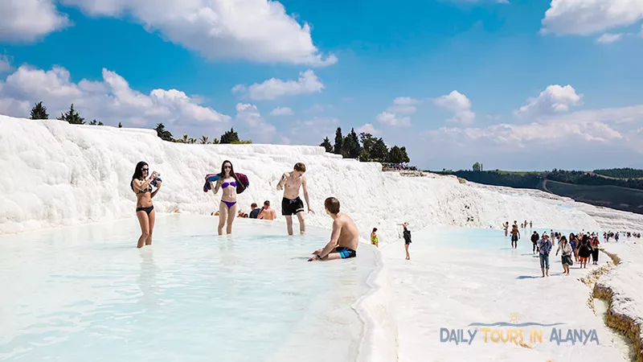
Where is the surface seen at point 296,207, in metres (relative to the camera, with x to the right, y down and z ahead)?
(-0.49, 0.54, 9.03)

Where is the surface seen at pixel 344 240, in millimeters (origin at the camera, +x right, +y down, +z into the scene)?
(357, 933, 6973)

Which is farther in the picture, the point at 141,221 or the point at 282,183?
the point at 282,183

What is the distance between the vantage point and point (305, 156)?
30.1 m

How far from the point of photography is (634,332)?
852cm

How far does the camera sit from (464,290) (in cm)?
1166

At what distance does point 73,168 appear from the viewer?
497 inches

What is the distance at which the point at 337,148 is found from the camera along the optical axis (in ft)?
250

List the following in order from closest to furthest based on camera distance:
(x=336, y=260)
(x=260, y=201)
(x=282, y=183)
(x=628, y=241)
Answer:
1. (x=336, y=260)
2. (x=282, y=183)
3. (x=260, y=201)
4. (x=628, y=241)

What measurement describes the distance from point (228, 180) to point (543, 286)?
31.6 feet

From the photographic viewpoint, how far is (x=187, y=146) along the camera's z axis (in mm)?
19859

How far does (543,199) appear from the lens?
222 feet

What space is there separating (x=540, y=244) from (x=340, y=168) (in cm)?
1898

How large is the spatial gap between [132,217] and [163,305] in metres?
10.8

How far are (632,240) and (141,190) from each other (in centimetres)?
4522

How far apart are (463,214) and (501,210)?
7.08 m

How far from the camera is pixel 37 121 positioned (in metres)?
12.5

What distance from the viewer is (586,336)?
28.2 ft

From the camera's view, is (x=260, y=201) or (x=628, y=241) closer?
(x=260, y=201)

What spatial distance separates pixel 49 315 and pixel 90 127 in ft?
43.6

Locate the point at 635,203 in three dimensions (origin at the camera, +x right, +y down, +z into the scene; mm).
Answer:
(55444, 4046, 79062)

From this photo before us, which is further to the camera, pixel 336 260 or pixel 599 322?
pixel 599 322

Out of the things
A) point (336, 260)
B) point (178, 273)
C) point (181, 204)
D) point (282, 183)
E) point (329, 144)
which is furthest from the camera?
point (329, 144)
